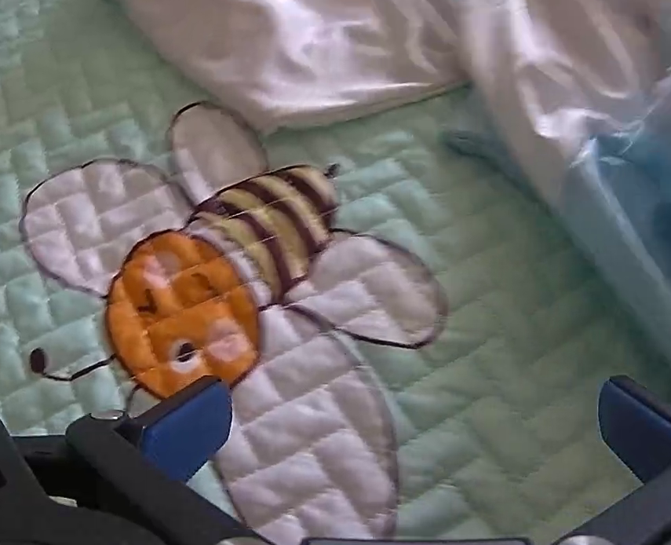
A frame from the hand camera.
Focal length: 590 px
The camera sees the large stitched bee at column 229, row 274 at a depth of 210 mm.
The scene depth at the spot at column 58, row 485 is 90 mm.
For the spot at column 77, row 363 versus the spot at column 148, row 203, closer to the camera is the spot at column 77, row 363.
From where the picture was taken, the spot at column 465, row 215 is about 228 mm away.
